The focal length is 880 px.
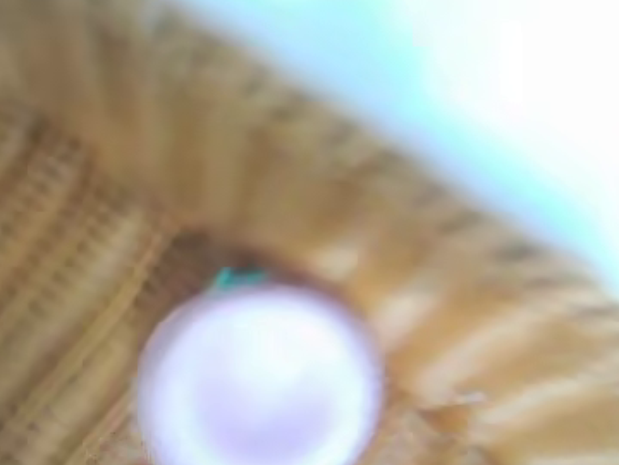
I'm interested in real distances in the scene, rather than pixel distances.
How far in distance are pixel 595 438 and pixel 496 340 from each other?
36mm

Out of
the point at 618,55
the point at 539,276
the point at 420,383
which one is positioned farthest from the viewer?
the point at 618,55

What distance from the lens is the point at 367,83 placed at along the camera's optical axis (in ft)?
0.92

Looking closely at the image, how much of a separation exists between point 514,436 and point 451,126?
0.321 feet

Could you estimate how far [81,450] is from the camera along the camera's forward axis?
0.25 metres

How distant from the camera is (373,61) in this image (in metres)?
0.28

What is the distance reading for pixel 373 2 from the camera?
28.6 cm

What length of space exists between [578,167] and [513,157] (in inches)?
0.81

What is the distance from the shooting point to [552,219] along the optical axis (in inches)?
10.83

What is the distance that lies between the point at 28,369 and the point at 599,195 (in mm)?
180

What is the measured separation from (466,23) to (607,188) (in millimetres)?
69

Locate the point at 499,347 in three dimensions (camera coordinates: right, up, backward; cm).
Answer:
(4.8, -2.9, -22.1)

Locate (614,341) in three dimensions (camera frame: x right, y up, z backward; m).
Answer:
(0.069, -0.025, -0.199)

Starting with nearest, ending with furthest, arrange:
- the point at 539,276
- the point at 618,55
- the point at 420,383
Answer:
the point at 539,276
the point at 420,383
the point at 618,55

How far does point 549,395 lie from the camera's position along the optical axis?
0.22 meters

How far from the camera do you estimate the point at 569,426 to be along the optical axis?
0.23 metres

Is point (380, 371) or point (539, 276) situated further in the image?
point (380, 371)

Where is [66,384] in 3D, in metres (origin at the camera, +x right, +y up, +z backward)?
(-0.070, -0.044, -0.253)

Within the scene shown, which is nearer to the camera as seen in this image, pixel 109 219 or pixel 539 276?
pixel 539 276

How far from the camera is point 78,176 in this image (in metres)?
0.27

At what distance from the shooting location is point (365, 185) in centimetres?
20.4

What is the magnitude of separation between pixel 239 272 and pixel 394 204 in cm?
7.1
